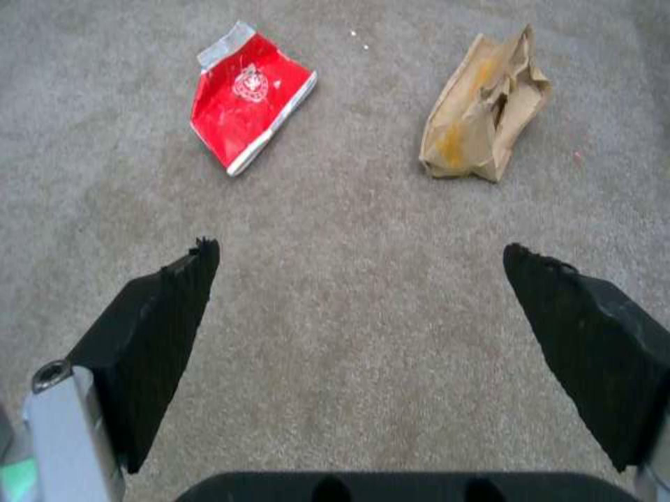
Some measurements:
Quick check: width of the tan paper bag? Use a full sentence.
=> The breadth of the tan paper bag is about 10 centimetres.
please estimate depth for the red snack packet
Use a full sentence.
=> The image puts the red snack packet at a depth of 39 centimetres.
